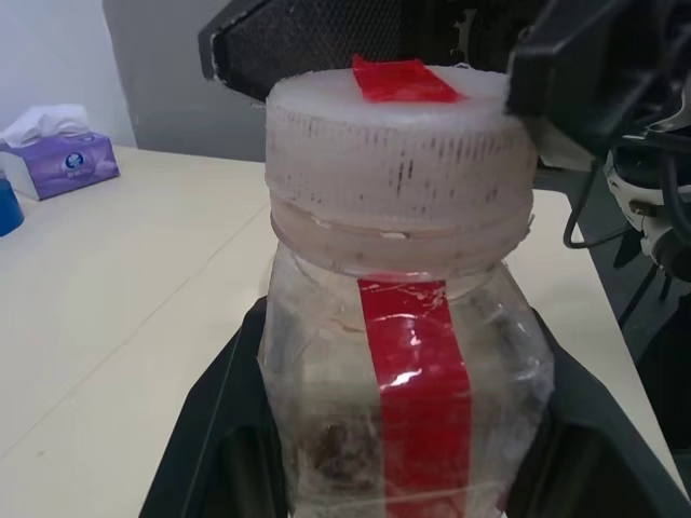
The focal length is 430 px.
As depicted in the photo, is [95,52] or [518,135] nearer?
[518,135]

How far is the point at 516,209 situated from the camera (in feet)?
0.201

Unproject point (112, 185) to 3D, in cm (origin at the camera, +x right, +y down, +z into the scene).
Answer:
(-35.3, -11.3, 64.8)

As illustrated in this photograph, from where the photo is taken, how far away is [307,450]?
6.1cm

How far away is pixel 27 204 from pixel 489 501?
70.3cm

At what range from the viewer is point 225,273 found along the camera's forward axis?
43.9 cm

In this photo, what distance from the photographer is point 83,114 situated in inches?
25.44

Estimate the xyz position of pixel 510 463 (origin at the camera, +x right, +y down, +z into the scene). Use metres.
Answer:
(0.024, 0.030, 0.062)

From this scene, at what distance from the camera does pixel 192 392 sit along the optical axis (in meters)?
0.065

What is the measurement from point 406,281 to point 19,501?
11.77 inches

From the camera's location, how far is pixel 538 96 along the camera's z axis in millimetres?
60

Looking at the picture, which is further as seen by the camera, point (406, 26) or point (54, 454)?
point (54, 454)

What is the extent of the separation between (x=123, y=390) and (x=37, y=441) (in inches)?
2.23

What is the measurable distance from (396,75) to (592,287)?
0.425 m

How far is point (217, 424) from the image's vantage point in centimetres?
5.9

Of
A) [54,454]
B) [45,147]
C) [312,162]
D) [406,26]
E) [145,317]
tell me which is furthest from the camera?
[45,147]

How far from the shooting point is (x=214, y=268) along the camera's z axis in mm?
447
